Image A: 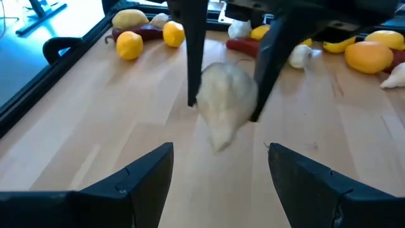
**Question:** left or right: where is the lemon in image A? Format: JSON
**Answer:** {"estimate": "left"}

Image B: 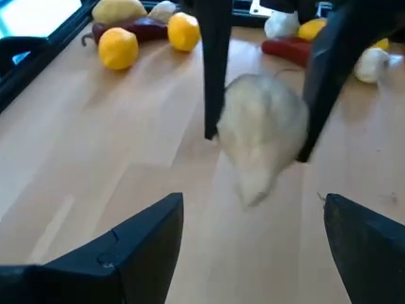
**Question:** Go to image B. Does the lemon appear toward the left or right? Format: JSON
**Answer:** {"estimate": "left"}

